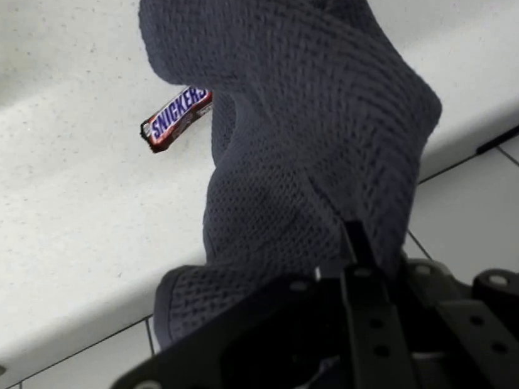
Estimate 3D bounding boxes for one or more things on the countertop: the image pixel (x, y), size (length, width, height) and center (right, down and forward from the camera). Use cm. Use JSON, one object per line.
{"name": "Snickers candy bar", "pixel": [160, 131], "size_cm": [8.4, 2.7, 3.0], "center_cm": [-8.6, -8.3, 48.1]}

